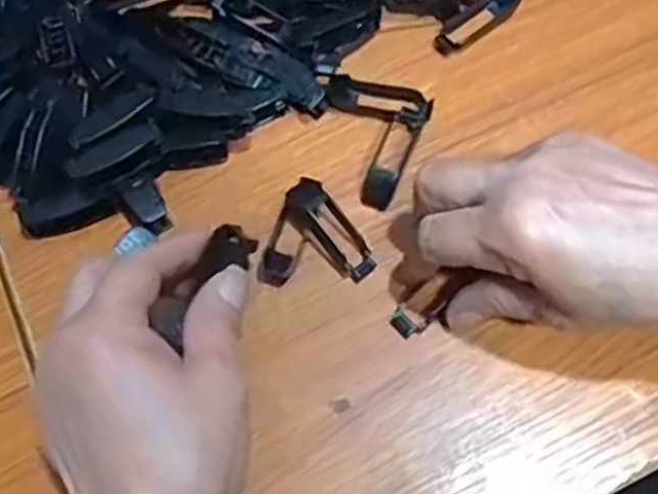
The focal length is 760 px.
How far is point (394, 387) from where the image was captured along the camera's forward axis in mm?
352

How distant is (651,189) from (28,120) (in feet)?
0.95

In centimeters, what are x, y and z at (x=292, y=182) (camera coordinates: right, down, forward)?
(-1.9, -3.4, 39.8)

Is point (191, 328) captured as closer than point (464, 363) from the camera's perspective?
Yes

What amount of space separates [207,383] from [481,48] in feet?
0.83

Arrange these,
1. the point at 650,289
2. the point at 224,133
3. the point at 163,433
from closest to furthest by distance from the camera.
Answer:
the point at 163,433 < the point at 650,289 < the point at 224,133

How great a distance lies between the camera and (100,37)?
40.5 cm

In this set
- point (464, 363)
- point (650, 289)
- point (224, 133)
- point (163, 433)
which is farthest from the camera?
point (224, 133)

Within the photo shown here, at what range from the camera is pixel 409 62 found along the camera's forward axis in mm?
425

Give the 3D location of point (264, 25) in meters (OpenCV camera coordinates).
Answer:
(-0.036, -0.123, 0.420)

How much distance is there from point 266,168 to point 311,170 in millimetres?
24

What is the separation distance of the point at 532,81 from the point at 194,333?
237 mm

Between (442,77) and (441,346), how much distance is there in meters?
0.15

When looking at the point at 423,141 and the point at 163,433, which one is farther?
the point at 423,141

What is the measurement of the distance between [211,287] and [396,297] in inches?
3.81

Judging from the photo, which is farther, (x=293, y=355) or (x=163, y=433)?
(x=293, y=355)

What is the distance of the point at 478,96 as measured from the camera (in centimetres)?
41.6

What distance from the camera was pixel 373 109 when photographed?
410 mm

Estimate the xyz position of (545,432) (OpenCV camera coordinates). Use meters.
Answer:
(0.096, 0.083, 0.342)

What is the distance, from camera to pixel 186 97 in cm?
38.9

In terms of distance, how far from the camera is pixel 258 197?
394mm

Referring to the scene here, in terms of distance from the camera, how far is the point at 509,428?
1.124 feet

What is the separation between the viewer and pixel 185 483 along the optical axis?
257 millimetres
